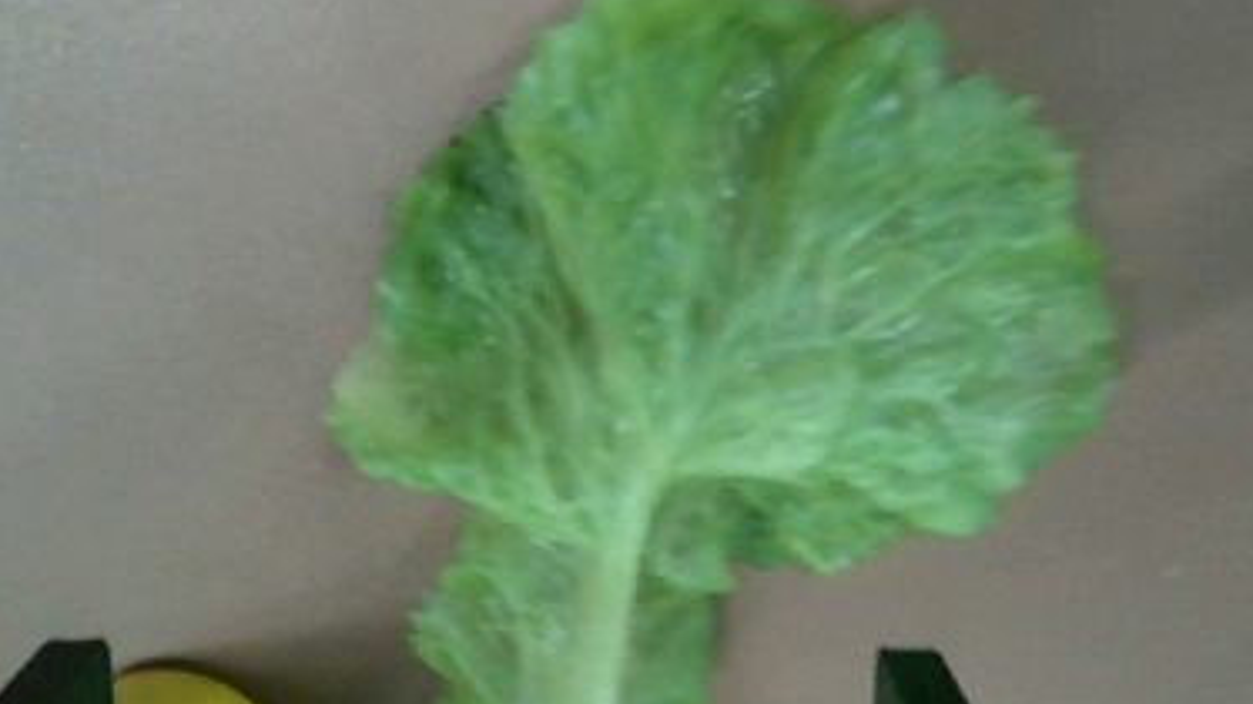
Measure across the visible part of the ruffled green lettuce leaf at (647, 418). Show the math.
Actual span ≈ 13.5 cm
Edge pixels: (428, 667), (954, 72)
Span in the image = √((954 − 428)² + (667 − 72)²) = 794 px
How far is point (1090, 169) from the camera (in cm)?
20.6
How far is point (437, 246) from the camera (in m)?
0.216
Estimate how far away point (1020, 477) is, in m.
0.210
